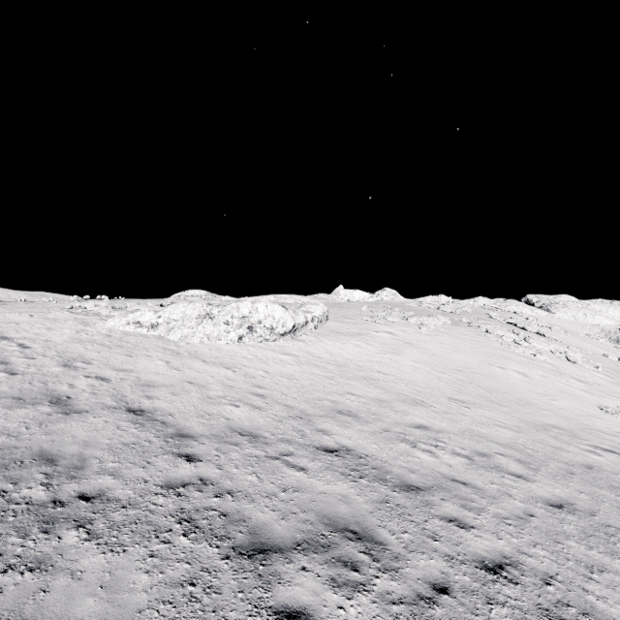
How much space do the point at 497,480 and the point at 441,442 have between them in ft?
6.56

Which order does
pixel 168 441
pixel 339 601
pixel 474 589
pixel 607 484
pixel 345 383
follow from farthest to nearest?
pixel 345 383 > pixel 607 484 > pixel 168 441 > pixel 474 589 > pixel 339 601

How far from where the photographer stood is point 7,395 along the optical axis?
888 cm

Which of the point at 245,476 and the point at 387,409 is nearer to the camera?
the point at 245,476

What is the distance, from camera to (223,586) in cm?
402

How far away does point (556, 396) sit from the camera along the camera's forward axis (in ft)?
57.8

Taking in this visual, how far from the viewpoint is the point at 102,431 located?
7590mm

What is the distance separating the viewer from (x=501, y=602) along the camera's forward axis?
4.61 metres

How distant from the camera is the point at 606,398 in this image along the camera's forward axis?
18.8 meters

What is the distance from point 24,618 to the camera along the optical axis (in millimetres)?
3273

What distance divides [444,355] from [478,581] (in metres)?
18.1

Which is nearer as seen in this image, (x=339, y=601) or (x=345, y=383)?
(x=339, y=601)

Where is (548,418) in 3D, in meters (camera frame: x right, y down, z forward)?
(11.28, 5.10, 14.65)

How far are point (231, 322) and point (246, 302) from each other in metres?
1.57

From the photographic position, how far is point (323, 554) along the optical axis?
4852mm

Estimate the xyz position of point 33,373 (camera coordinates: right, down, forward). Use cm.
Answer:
(-977, 224, 1095)

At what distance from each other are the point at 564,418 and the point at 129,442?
18316 millimetres

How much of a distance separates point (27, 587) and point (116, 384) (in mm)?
8188

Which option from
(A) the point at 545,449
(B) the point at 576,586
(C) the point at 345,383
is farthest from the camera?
(C) the point at 345,383

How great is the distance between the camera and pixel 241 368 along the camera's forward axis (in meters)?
14.8

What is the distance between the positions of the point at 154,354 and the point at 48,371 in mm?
4296

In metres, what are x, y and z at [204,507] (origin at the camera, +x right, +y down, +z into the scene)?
(-1.86, 3.50, 5.50)
